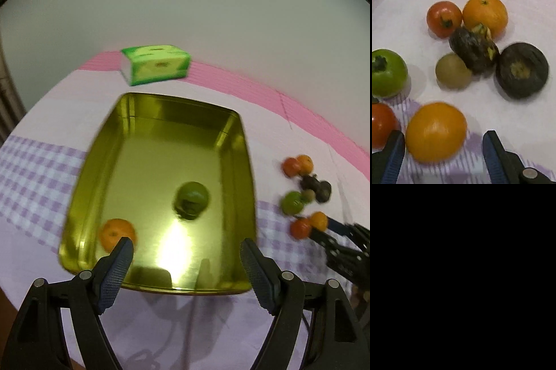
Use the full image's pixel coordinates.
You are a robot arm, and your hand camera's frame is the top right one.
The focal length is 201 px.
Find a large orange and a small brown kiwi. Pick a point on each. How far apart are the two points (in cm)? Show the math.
Large orange: pixel (436, 131), depth ≈ 10.7 cm
Small brown kiwi: pixel (452, 71), depth ≈ 13.6 cm
Difference in the image plane ≈ 3.6 cm
Depth difference = 13.6 - 10.7 = 2.9 cm
Total distance = √(difference in the image plane² + depth difference²) = √(3.6² + 2.9²) = 4.6 cm
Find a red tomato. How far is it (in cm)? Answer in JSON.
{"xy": [376, 125], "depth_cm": 11.3}
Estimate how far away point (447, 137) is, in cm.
10.7
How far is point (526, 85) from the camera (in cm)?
12.8
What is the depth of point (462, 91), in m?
0.150
